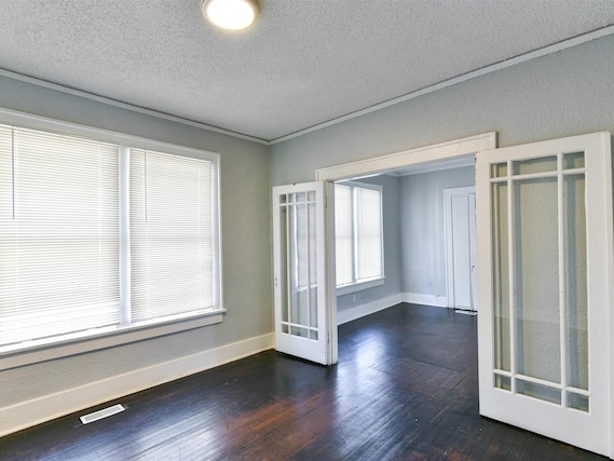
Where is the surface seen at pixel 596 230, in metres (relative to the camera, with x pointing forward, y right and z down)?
(2.06, 1.79, 0.00)

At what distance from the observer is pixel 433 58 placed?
7.93ft

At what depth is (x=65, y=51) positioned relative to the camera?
2.19m

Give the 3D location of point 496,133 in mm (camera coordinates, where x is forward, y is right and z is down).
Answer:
(2528, 1448, -742)

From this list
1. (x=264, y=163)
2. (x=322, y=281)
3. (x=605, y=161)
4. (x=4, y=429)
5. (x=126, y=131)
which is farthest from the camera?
(x=264, y=163)

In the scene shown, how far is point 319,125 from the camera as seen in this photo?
12.3ft

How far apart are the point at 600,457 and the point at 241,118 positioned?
389 cm

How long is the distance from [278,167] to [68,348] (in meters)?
2.87

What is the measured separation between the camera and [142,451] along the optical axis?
2.19 m

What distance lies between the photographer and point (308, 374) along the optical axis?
3.42m

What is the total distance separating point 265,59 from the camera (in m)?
2.37

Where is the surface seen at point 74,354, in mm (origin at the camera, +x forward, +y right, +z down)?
(2726, -1944, 1038)

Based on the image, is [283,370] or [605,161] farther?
[283,370]

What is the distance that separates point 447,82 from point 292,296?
2790 mm

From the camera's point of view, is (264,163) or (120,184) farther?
(264,163)

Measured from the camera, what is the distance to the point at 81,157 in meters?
2.82

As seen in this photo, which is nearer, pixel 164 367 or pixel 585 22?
pixel 585 22

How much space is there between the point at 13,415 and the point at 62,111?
240 centimetres

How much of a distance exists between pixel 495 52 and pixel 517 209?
3.72 feet

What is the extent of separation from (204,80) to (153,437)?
108 inches

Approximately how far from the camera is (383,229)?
256 inches

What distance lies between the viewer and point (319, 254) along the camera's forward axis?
145 inches

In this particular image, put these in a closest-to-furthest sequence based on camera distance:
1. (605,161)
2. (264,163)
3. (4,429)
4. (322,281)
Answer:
1. (605,161)
2. (4,429)
3. (322,281)
4. (264,163)
